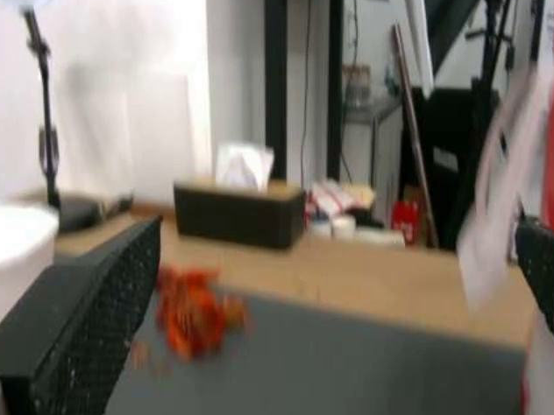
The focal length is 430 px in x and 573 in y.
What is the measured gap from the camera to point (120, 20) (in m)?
0.914

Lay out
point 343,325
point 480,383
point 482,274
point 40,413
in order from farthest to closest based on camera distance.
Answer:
point 343,325 → point 480,383 → point 482,274 → point 40,413

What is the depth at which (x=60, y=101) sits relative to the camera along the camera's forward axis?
102.4cm

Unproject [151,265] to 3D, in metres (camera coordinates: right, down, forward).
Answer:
(-0.034, 0.012, 0.118)

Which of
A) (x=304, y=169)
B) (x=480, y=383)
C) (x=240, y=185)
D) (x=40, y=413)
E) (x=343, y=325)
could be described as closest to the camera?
(x=40, y=413)

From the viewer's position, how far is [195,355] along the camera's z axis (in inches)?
19.77

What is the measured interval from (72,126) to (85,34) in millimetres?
170

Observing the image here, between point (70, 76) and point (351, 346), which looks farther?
point (70, 76)

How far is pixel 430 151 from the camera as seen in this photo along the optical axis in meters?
2.605

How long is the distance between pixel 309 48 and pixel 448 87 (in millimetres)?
1559

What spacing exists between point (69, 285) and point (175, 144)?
815mm

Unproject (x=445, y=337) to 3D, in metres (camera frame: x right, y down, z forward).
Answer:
(0.213, 0.123, 0.524)

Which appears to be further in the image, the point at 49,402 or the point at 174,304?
the point at 174,304

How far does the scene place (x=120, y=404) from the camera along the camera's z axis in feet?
1.434

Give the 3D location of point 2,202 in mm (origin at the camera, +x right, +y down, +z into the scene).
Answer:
(-728, -9, 1168)

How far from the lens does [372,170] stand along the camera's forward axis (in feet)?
6.091

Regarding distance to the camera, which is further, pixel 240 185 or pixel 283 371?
pixel 240 185

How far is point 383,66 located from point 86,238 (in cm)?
212.7

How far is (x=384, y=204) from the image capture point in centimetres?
231.2

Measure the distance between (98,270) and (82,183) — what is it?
3.444 ft

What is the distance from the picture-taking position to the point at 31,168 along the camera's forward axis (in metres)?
1.102

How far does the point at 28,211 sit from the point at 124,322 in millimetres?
622

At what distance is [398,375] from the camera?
46.4 cm
